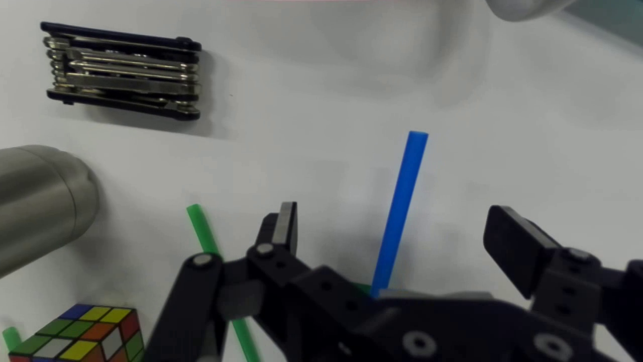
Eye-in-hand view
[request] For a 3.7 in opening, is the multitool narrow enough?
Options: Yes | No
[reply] Yes
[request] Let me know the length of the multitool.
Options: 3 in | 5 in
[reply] 3 in
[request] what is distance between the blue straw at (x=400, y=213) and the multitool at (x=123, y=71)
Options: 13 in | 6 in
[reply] 6 in
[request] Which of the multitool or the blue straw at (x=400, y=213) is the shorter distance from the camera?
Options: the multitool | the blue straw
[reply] the blue straw
